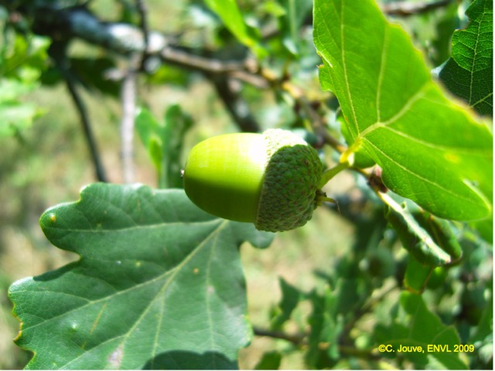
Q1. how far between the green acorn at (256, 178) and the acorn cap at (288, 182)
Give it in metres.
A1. Roughly 0.006 metres.

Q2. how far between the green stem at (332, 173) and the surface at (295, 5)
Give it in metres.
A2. Roughly 0.078 metres.

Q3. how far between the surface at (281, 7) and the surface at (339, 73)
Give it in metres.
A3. Roughly 0.085 metres.

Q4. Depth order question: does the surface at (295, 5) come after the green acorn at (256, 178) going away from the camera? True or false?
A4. True.

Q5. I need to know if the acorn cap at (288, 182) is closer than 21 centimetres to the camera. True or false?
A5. True.

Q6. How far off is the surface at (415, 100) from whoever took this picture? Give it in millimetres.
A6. Roughly 106 millimetres.

